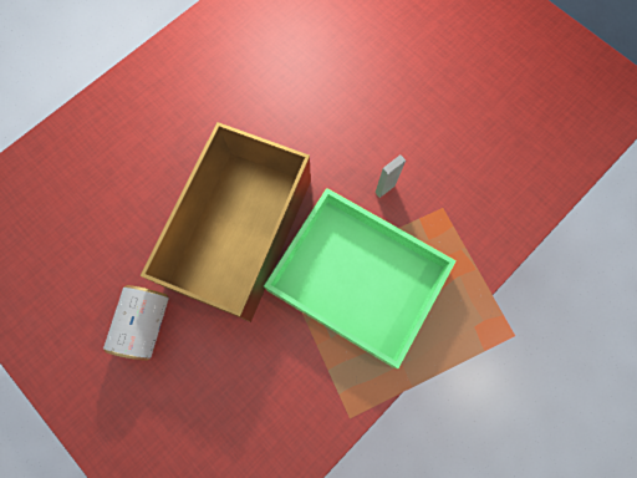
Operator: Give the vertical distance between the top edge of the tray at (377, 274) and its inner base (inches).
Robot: 1.8 in
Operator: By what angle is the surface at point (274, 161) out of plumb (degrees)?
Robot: 0 degrees
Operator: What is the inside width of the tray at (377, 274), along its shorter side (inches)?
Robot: 7.3 in
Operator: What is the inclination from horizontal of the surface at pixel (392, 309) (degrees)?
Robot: 0 degrees
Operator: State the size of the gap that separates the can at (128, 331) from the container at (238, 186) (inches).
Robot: 0.4 in
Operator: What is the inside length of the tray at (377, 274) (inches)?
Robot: 9.3 in
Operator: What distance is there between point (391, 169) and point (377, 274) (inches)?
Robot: 7.3 in
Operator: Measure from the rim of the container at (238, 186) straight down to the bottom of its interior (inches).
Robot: 4.2 in
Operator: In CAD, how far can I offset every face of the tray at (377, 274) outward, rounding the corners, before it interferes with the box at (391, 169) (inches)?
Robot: 2.1 in
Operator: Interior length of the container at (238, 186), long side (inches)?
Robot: 10.7 in
